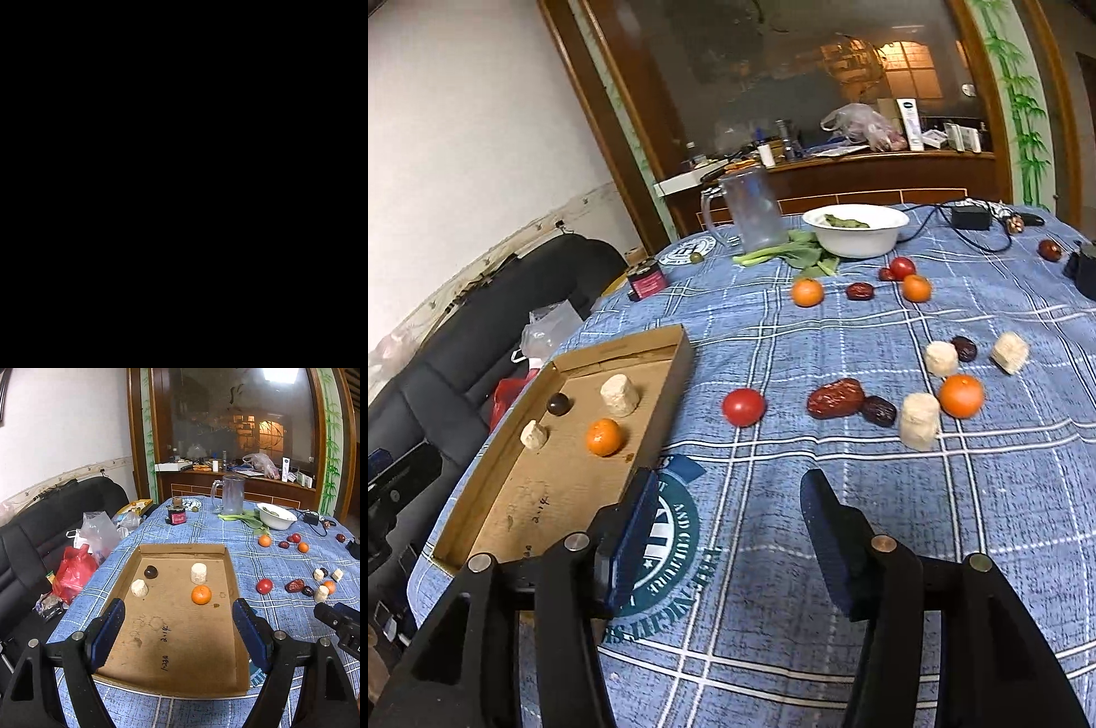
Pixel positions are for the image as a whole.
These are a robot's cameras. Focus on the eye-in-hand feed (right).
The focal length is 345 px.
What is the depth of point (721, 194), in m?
0.479
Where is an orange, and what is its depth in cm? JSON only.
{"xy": [961, 396], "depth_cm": 19.4}
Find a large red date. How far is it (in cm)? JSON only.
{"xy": [836, 398], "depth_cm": 23.6}
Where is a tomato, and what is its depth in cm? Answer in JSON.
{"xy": [744, 405], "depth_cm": 26.0}
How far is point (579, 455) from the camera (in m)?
0.303
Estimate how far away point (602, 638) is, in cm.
16.5
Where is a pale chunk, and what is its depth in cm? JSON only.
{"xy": [920, 420], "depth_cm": 18.7}
